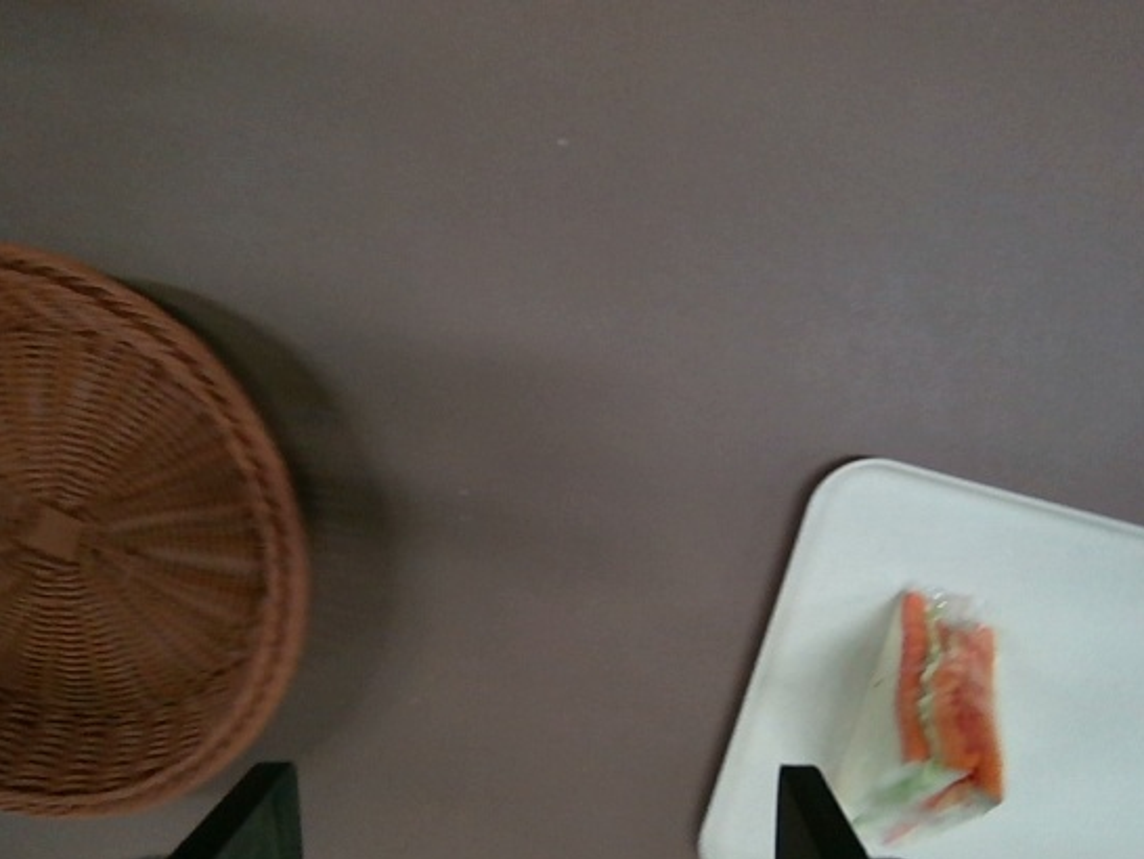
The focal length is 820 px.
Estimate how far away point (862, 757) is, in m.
0.451
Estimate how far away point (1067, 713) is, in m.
0.446
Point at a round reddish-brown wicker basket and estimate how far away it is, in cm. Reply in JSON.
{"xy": [118, 539], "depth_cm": 43.6}
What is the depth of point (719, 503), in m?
0.432
